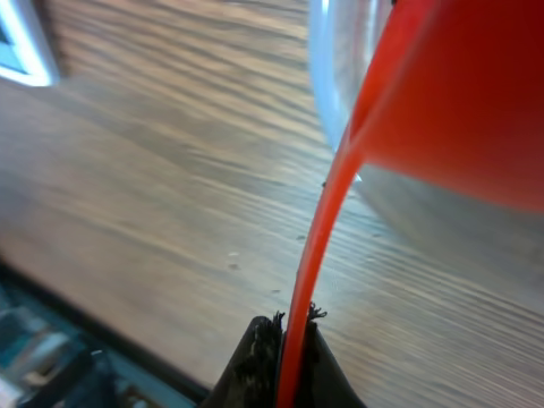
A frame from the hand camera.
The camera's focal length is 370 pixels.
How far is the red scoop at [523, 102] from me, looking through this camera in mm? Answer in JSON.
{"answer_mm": 109}
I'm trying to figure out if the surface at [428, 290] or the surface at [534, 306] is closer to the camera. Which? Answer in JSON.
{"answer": "surface at [534, 306]"}
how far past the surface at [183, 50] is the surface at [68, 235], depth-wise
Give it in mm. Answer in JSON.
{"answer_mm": 180}
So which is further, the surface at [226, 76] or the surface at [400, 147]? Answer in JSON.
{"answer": "surface at [226, 76]"}
